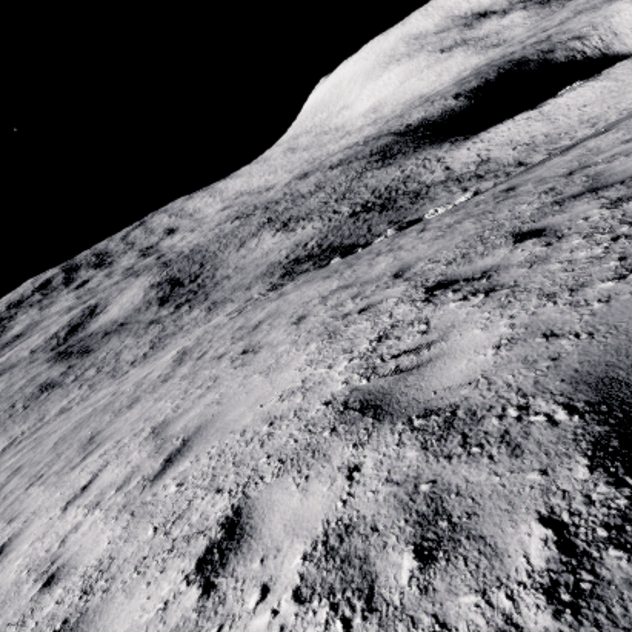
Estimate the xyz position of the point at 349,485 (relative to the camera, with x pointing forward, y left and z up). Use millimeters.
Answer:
(2374, -148, -779)

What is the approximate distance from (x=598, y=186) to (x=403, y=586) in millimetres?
5330

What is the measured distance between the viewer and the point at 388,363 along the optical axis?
145 inches

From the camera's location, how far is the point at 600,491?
1548 millimetres

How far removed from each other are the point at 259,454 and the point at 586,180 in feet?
17.6

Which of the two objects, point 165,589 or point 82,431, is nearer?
point 165,589

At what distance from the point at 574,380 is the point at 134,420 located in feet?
25.6

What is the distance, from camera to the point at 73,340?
69.3 m

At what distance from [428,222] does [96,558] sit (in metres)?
11.0

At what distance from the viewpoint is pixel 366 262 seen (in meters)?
10.6

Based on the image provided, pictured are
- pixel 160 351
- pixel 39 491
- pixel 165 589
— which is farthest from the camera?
pixel 160 351

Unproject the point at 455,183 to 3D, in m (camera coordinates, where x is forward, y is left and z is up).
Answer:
(45.51, -12.73, 12.31)

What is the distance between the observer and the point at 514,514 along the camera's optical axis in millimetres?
1643

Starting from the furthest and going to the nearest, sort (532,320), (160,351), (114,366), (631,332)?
(114,366), (160,351), (532,320), (631,332)

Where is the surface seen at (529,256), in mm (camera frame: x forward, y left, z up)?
(4313, -1809, 528)

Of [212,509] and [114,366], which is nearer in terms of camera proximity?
[212,509]

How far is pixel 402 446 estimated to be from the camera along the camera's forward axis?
2.42 m

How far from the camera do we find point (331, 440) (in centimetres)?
297

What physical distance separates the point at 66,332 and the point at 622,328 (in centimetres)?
8608

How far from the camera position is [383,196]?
56.2 m

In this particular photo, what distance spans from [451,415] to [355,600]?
3.29 ft

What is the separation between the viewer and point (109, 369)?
37828 millimetres
